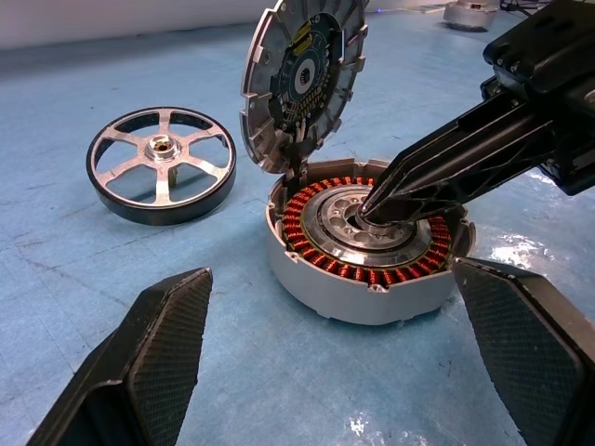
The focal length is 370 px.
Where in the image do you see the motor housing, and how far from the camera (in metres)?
[371, 280], 0.141 metres

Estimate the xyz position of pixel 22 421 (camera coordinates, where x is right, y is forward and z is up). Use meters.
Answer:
(-0.089, 0.117, -0.063)

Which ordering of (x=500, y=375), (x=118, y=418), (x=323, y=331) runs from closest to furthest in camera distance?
(x=118, y=418)
(x=500, y=375)
(x=323, y=331)

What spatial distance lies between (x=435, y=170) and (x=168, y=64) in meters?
0.367

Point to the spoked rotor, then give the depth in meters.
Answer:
(160, 164), 0.203 meters

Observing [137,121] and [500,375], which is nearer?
[500,375]

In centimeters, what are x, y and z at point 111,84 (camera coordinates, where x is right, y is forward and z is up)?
(-18.2, 35.3, 13.8)

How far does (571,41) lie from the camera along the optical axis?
11.1cm

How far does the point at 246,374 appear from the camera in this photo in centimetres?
13.4

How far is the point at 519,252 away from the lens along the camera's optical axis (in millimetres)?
196

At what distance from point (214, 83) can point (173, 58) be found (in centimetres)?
9.4

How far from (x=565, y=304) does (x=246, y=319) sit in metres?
0.114

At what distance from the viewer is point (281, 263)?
149 mm

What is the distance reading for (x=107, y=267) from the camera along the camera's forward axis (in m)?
0.172

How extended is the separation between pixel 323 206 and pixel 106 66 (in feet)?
1.141

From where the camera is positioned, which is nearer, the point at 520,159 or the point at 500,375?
the point at 500,375

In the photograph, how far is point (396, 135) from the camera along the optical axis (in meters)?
0.304

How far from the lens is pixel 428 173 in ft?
0.465

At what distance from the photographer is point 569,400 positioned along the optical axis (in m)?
0.062
